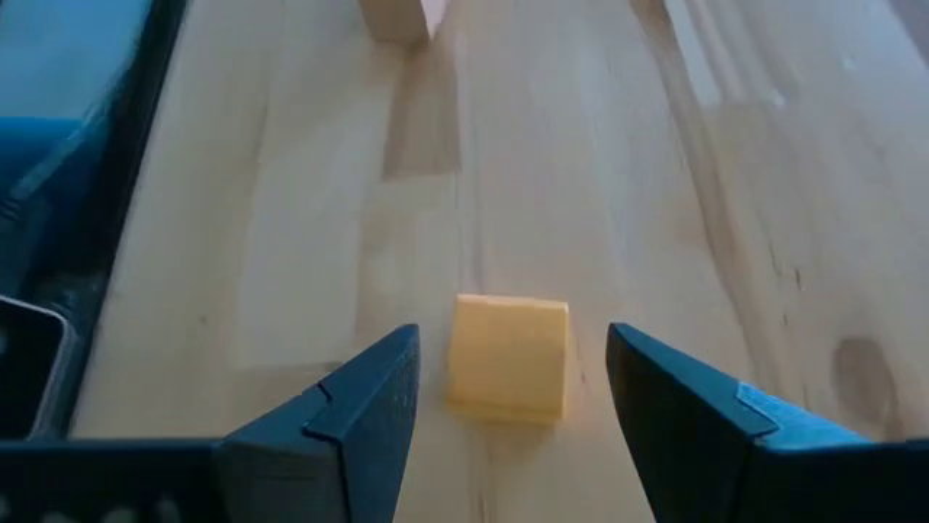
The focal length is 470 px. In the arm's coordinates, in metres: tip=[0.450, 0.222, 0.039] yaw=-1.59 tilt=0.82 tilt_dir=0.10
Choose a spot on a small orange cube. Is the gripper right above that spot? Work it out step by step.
Small orange cube: pixel (507, 358)
Where the gripper would land: (521, 358)
Gap right in the picture ≈ -0.003 m
Gap up in the picture ≈ 0.000 m
Picture right, in the arm's axes = (cos(yaw), sin(yaw)) = (cos(-1.59), sin(-1.59)) = (-0.019, -1.000)
Picture up, in the arm's axes = (-sin(yaw), cos(yaw)) = (1.000, -0.019)
Move = gap right × picture right + gap up × picture up = -0.003 × (-0.019, -1.000) + 0.000 × (1.000, -0.019) = (0.000, 0.003) m
New position = tip + move = (0.450, 0.222) + (0.000, 0.003) = (0.450, 0.225) m
Distance to move = √(0.000² + 0.003²) = 0.003 m
Lined up (within 0.02 m)? 0.003 < 0.02, so yes
